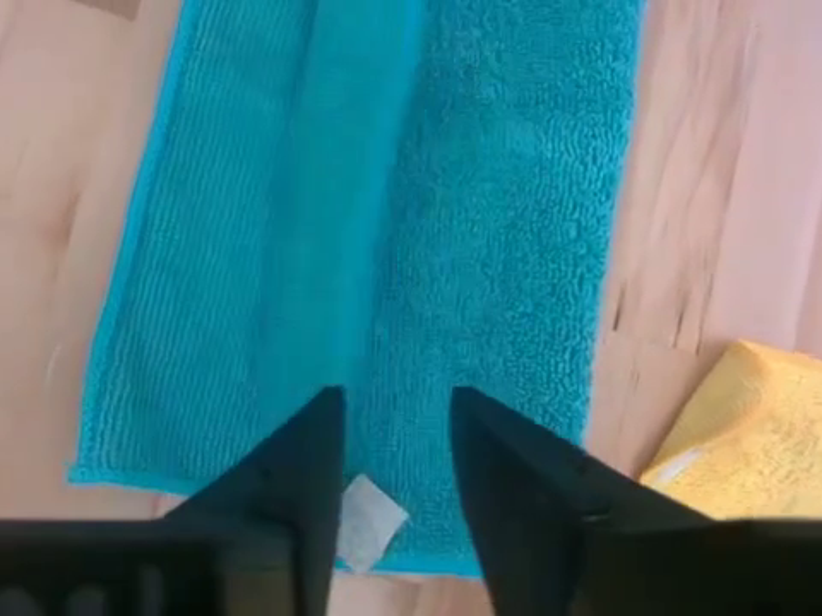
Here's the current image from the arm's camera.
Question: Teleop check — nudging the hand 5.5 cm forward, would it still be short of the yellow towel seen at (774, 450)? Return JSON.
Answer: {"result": true}

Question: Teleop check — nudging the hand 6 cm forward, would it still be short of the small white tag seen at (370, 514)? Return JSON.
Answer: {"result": false}

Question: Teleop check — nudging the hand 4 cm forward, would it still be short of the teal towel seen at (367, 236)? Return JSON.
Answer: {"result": true}

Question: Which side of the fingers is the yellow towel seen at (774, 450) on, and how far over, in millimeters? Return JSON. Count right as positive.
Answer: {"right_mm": 155}

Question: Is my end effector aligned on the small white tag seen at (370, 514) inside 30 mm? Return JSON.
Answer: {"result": false}

